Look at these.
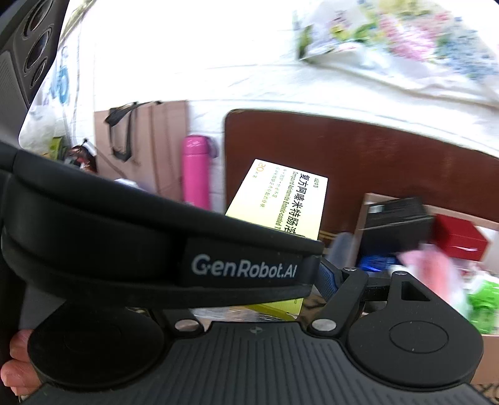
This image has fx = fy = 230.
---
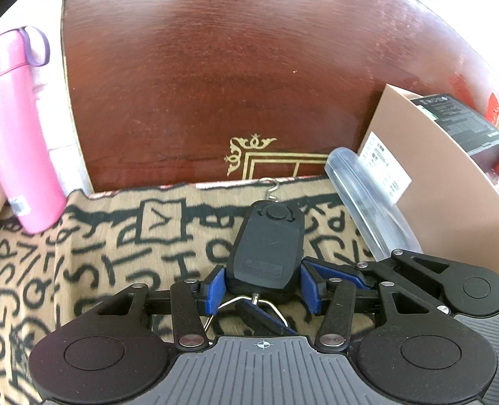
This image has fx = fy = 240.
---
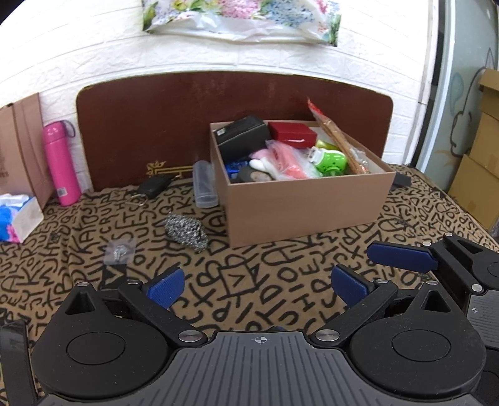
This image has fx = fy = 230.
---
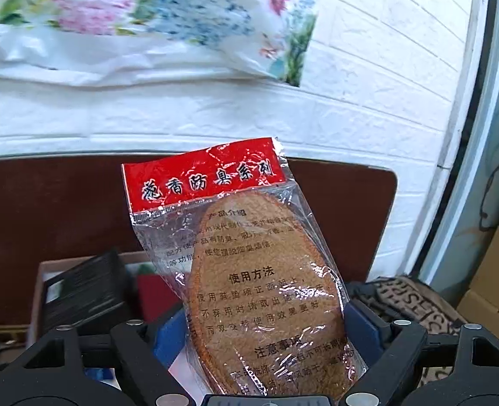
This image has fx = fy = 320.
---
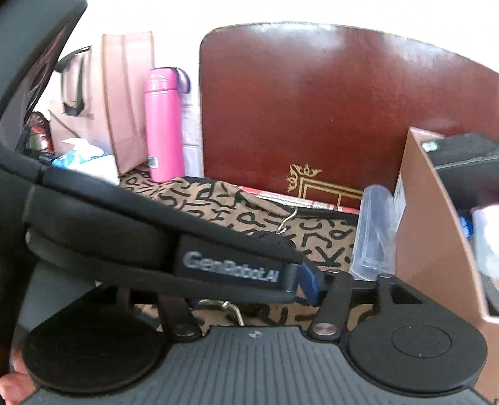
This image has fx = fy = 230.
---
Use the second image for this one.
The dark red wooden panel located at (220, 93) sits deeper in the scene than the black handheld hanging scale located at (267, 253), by 5.4 cm.
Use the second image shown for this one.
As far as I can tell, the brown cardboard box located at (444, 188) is 15.0 cm from the camera.
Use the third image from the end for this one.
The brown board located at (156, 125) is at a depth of 45.9 cm.
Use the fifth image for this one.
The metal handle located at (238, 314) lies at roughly 16.9 cm from the camera.
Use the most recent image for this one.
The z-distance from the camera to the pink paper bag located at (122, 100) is 34.0 cm.
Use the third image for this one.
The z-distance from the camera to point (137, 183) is 51.9 cm.
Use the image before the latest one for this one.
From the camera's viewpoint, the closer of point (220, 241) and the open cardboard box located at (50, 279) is point (220, 241).
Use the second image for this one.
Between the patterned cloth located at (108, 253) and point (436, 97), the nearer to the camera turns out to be the patterned cloth located at (108, 253).
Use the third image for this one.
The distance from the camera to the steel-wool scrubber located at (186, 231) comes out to 34.3 cm.
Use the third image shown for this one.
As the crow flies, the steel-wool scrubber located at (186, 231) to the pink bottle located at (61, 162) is 36.6 cm.
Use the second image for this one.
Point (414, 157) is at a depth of 18.2 cm.
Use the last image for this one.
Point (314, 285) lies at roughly 9.8 cm from the camera.
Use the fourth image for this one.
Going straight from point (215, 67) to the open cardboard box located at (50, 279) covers 30.1 cm.
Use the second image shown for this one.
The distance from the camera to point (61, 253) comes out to 14.0 cm.
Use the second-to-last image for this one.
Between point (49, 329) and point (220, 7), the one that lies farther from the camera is point (220, 7).
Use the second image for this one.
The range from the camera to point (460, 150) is 12.9 cm.
